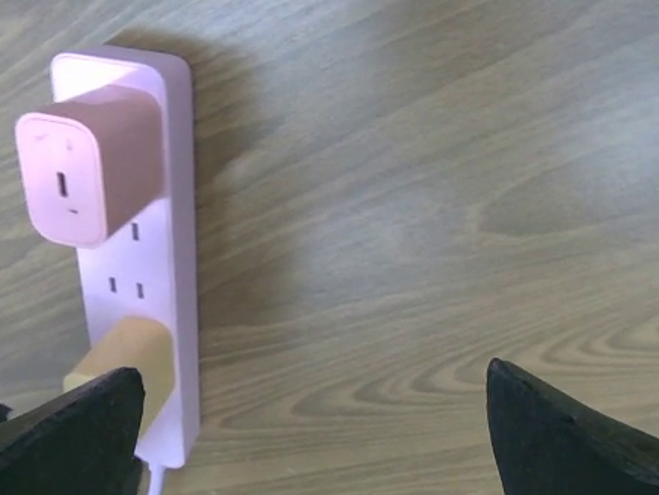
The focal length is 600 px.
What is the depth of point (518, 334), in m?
0.256
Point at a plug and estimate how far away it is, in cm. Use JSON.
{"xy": [91, 148], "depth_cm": 17.5}
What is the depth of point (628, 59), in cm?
19.4
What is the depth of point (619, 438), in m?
0.093
